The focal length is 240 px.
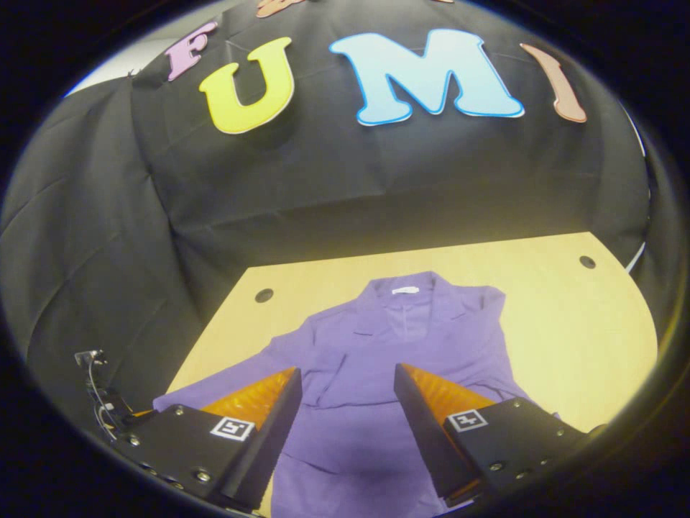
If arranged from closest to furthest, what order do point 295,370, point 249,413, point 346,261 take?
point 249,413, point 295,370, point 346,261

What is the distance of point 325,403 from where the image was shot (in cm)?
27.7

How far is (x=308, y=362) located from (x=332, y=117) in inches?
21.59

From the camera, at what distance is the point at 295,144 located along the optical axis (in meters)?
0.49

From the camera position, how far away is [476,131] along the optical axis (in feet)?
1.20

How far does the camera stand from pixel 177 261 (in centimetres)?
83.3

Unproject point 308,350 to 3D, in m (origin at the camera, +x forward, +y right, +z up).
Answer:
(0.372, -0.061, -0.175)

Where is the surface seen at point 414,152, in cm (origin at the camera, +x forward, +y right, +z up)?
(43.9, 14.6, 25.7)

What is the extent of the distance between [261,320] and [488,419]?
20.94 inches

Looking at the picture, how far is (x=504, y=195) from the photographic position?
442 millimetres

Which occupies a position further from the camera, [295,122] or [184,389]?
[295,122]

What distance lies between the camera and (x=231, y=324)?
0.53 metres

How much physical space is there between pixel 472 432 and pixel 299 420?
0.30m

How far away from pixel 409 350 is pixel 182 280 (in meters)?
1.01

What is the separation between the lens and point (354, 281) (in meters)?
0.56

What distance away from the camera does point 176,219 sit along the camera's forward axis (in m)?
0.73

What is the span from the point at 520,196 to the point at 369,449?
2.058 feet

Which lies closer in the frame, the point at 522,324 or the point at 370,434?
the point at 370,434

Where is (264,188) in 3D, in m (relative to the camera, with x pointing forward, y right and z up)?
(0.589, -0.213, 0.222)

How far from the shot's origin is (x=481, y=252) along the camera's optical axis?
51.1cm

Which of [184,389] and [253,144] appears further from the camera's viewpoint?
[253,144]

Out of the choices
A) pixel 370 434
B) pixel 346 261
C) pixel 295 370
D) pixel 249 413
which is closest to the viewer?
pixel 249 413

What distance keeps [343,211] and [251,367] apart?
0.45 m
